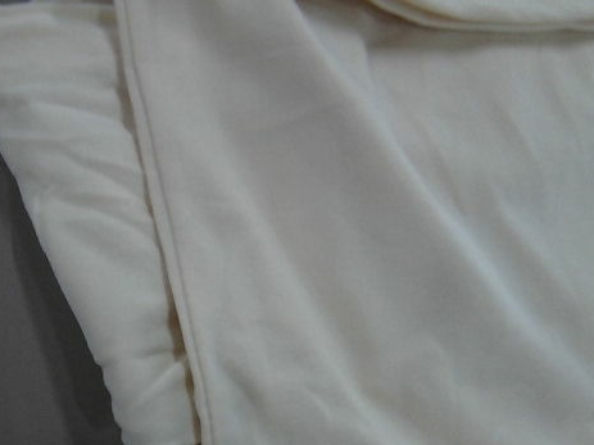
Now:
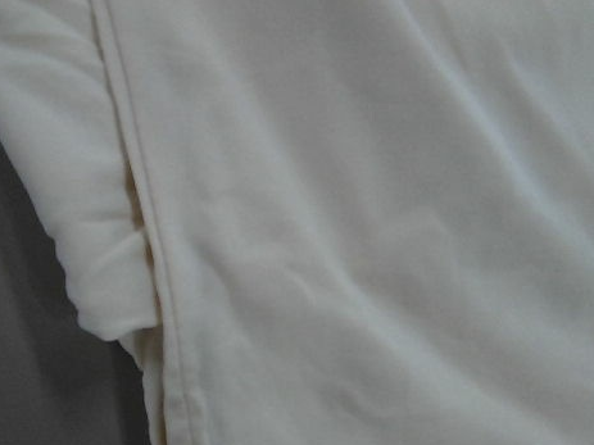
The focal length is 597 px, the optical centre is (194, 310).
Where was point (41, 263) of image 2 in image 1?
[84, 381]
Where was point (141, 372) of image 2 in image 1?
out of view
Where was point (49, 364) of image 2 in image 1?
out of view
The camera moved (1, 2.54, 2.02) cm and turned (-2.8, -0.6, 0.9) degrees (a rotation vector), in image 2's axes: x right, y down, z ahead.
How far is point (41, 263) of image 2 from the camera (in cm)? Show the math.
In image 1: (84, 381)
Lens distortion: small
With the camera's turn undone = (84, 381) rotated by (2.8, 0.6, -0.9) degrees = (92, 353)
Disparity in y = 353 - 263 = 90 px
Pixels from centre = 353 - 310 = 43 px
Depth = (focal length × move down - pixels from centre × move ahead) / disparity = (597 × 2.54 - 43 × 2.02) / 90 = (1516.38 - 86.86) / 90 = 1429.52 / 90 = 15.9 cm
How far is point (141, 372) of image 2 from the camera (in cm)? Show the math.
In image 1: out of view, so can't triangulate
Depth ≈ 16.2 cm
